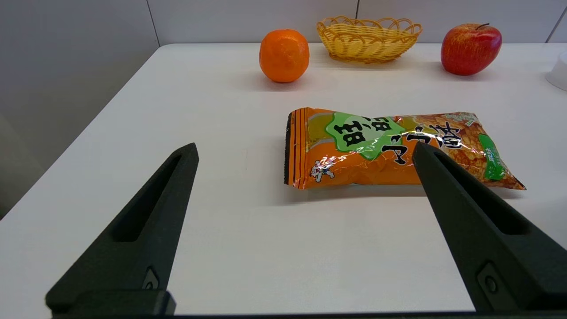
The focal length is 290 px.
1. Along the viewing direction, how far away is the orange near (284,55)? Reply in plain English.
The distance between the lens and the orange near (284,55) is 15.9 inches.
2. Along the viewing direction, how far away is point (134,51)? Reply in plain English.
The distance between the lens and point (134,51) is 23.6 inches.
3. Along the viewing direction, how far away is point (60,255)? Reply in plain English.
The distance between the lens and point (60,255) is 8.8 inches.
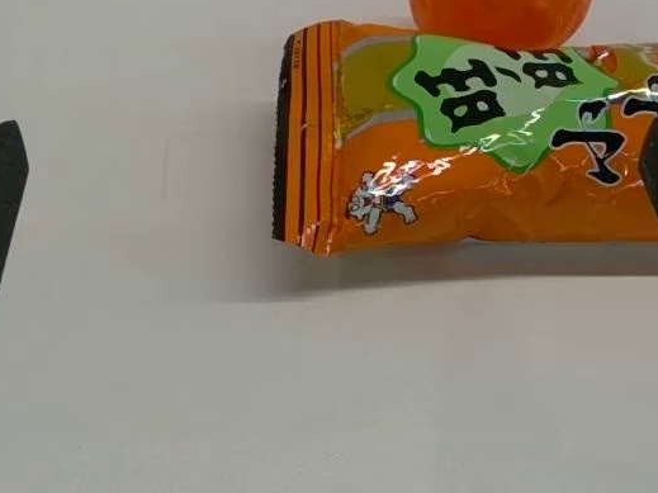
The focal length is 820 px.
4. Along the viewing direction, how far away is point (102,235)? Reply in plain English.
The distance between the lens and point (102,235) is 11.1 inches.
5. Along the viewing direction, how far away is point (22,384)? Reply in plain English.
The distance between the lens and point (22,384) is 9.3 inches.
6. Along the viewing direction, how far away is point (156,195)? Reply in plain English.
The distance between the lens and point (156,195) is 11.6 inches.
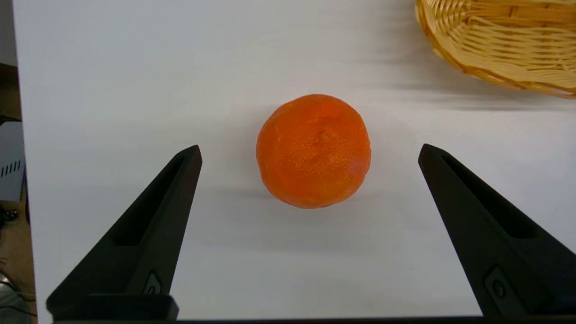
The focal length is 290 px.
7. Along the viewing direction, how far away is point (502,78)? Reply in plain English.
The distance between the lens and point (502,78) is 7.1 inches.
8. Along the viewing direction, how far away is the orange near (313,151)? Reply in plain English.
The distance between the lens and the orange near (313,151) is 6.5 inches.
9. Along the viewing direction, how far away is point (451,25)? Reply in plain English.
The distance between the lens and point (451,25) is 8.0 inches.
